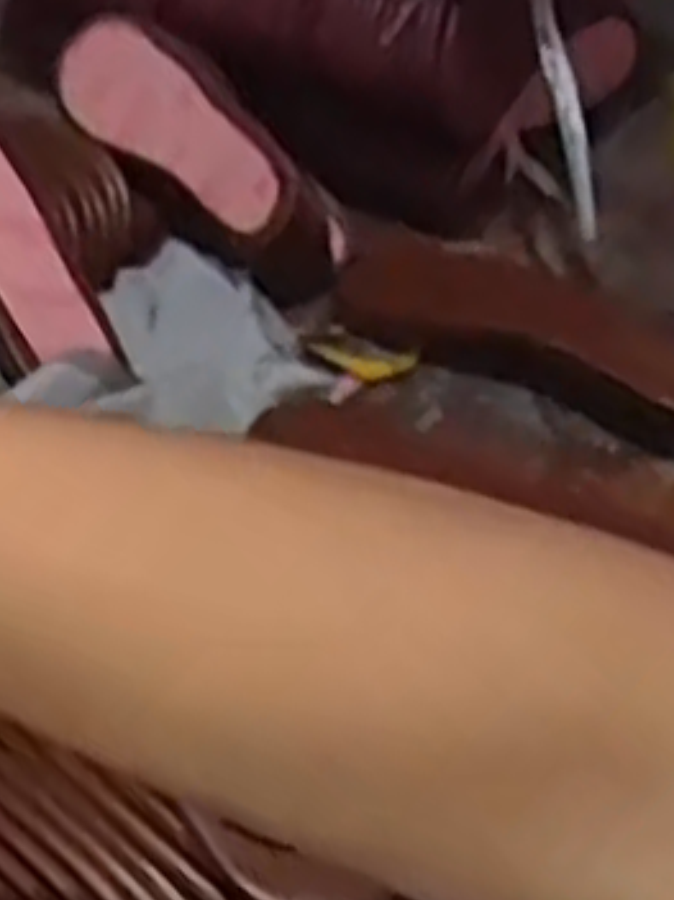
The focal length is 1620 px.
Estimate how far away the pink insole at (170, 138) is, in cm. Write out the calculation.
Opposite edges: (72, 42), (269, 222)
Physical size ~ 15.7 cm
Apparent size = sqrt((269 - 72)**2 + (222 - 42)**2) = 267 px
Depth = focal length * physical size / apparent size = 1620 * 15.7 / 267 = 95.3 cm
